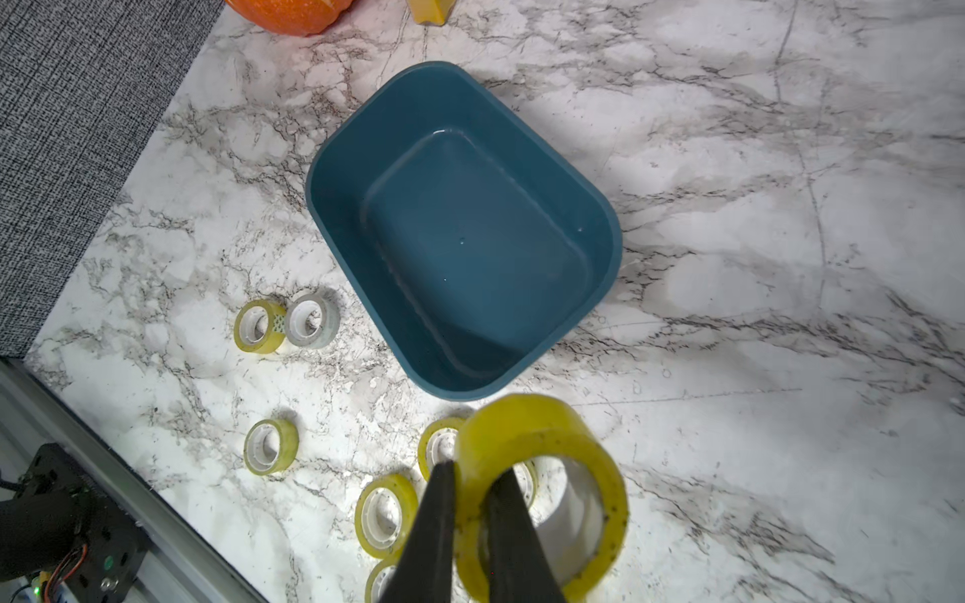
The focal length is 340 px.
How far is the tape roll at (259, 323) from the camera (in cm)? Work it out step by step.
Real size ≈ 4.9 cm
Edges: (258, 352), (260, 299)
Size in pixels = √((260 − 258)² + (352 − 299)²) = 53 px
Depth = focal length × real size / size in pixels = 340 × 4.9 / 53 = 31.4 cm
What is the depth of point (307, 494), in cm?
28.7
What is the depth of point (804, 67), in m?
0.267
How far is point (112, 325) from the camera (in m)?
0.411
